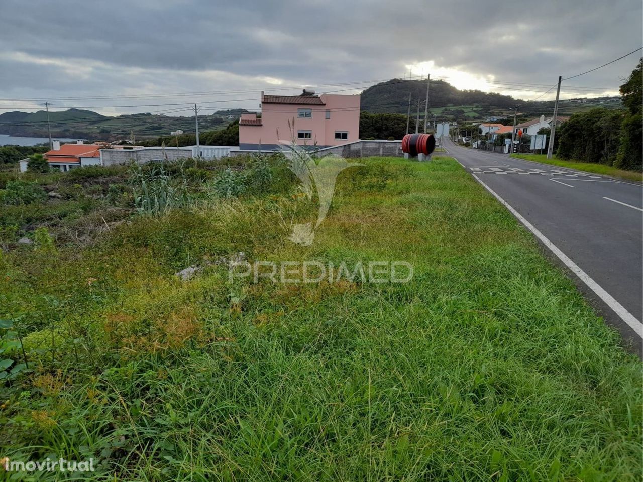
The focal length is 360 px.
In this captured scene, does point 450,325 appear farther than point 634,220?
No

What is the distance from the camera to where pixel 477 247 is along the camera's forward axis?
5422 millimetres

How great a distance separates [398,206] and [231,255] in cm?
439

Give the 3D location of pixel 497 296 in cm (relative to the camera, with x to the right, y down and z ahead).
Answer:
(186, 59, 387)

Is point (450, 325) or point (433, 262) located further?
point (433, 262)

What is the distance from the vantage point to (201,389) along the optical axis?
2527mm

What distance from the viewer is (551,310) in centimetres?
352

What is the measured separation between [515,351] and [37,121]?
85581mm

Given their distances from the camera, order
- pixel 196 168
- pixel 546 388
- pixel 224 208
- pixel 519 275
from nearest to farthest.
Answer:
pixel 546 388, pixel 519 275, pixel 224 208, pixel 196 168

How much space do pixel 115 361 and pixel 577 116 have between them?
30316mm

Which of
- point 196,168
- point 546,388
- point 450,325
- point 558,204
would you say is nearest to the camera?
point 546,388

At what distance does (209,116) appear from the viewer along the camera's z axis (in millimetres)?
56969

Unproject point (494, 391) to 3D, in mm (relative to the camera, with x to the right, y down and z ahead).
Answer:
(1182, 1031, 2490)

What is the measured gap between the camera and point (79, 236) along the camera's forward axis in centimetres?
731

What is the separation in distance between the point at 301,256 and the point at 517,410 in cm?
322

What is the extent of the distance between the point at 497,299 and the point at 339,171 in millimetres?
9564

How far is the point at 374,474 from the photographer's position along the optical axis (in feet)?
6.20

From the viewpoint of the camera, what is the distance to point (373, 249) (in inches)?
207

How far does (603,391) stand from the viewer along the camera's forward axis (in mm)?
2482

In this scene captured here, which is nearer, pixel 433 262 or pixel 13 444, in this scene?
pixel 13 444

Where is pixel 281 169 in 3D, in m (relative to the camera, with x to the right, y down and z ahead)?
(-1.32, -2.31, 11.86)

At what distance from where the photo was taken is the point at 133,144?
34.7 m

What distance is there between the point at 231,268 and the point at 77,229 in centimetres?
513
